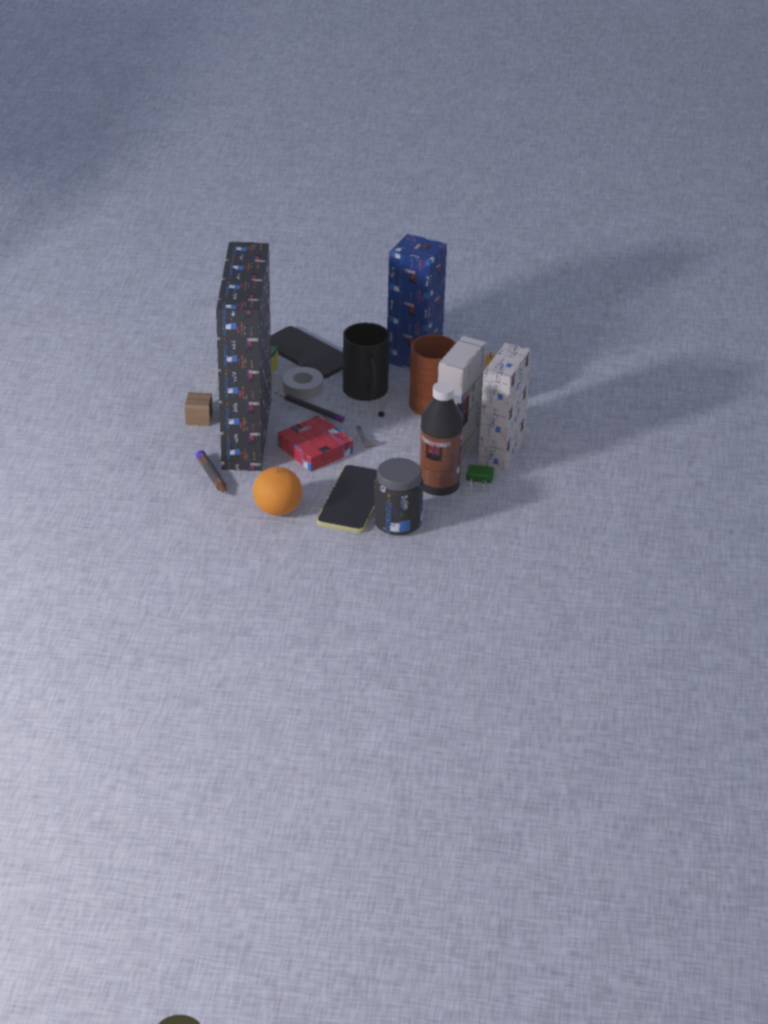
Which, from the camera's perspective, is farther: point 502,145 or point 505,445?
point 502,145

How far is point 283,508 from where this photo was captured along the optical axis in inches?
114.91

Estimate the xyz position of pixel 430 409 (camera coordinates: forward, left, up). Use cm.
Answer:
(292.9, -6.7, 14.8)

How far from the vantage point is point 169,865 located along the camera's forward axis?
7.879ft

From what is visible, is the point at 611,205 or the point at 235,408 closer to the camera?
the point at 235,408

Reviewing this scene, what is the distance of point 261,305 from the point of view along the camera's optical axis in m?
2.919

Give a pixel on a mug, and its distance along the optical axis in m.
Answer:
(365, 361), 3.147 m

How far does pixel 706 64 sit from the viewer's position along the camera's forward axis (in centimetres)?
421.0

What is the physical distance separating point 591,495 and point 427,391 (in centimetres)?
31.5

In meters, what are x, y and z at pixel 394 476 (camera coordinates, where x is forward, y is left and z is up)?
(2.870, -0.015, 0.050)

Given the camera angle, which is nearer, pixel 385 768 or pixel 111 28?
pixel 385 768

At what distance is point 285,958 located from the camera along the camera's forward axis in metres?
2.293

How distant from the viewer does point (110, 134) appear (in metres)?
3.904

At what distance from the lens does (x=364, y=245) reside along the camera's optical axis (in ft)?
11.753

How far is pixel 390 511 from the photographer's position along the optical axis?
288.6 centimetres

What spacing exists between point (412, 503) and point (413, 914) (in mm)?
716

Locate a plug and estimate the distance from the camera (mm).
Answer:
[479, 474], 3016 mm

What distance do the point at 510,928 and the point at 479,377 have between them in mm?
975

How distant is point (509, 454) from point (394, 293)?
13.37 inches
